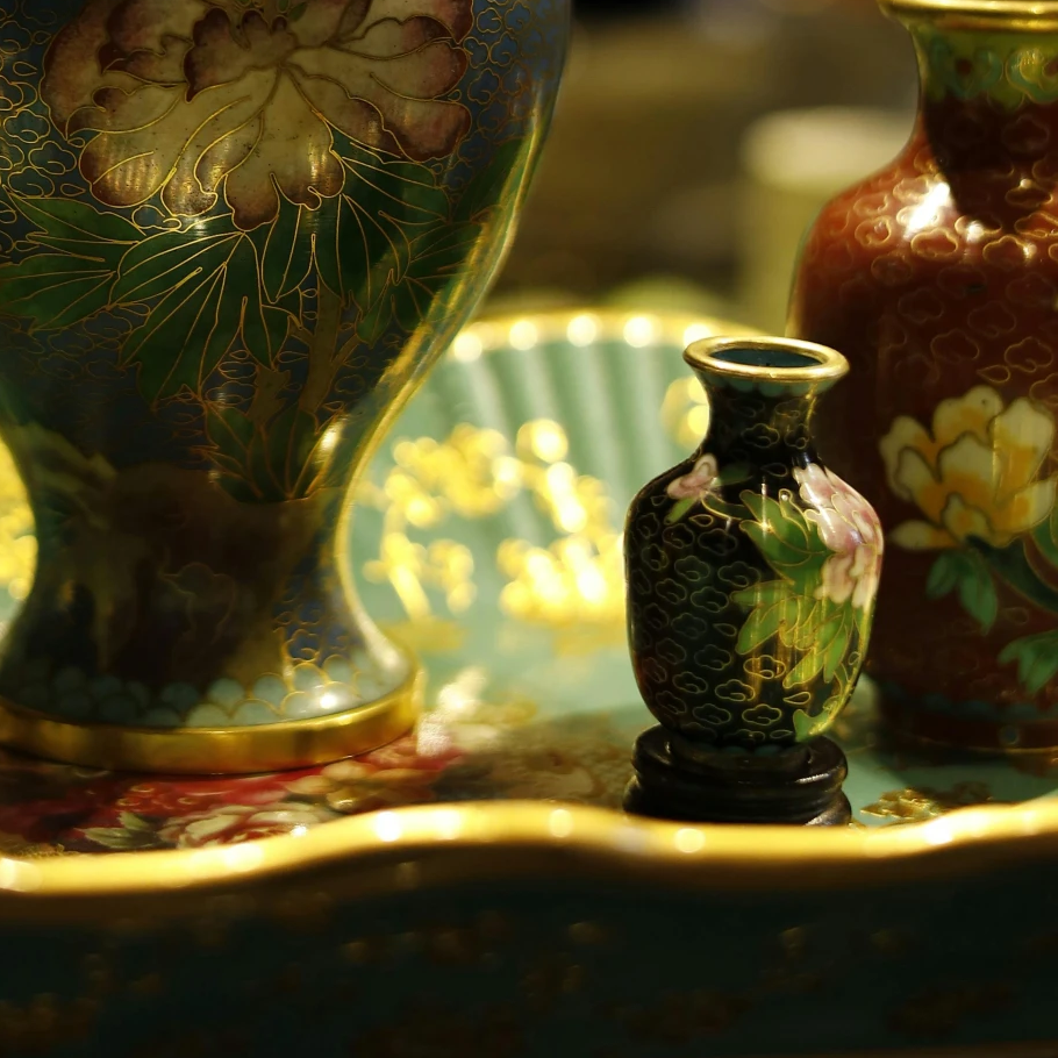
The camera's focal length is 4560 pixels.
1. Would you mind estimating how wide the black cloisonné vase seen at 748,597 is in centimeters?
3.5 centimetres.
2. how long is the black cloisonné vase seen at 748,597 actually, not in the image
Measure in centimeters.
6.7 centimetres.
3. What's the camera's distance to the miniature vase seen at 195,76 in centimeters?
64.5 centimetres.
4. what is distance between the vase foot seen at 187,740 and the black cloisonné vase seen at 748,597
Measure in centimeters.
9.4 centimetres.
